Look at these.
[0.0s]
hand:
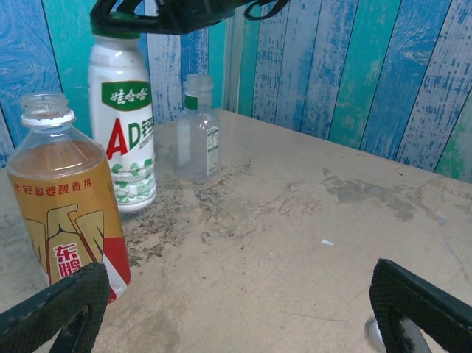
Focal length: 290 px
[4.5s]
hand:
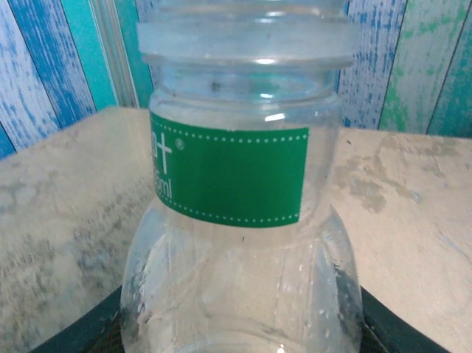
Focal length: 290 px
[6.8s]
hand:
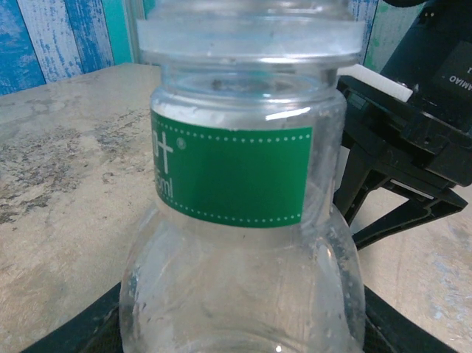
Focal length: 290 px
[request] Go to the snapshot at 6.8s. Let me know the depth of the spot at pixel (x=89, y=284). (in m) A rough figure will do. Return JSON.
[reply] {"answer_m": 0.18}
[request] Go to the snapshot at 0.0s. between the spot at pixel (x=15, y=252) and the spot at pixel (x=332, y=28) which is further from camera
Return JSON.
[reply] {"answer": "spot at pixel (x=332, y=28)"}
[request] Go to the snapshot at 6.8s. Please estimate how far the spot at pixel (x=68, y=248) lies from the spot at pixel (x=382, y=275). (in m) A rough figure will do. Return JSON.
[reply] {"answer_m": 0.22}
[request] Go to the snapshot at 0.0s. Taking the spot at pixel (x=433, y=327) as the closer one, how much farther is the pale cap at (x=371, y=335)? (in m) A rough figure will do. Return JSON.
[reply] {"answer_m": 0.19}
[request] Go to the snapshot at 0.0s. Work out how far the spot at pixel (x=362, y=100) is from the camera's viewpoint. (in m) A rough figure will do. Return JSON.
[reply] {"answer_m": 0.65}
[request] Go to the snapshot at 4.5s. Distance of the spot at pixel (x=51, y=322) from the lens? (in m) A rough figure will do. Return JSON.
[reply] {"answer_m": 0.22}
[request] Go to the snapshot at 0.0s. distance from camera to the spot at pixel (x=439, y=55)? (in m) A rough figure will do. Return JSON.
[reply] {"answer_m": 0.54}
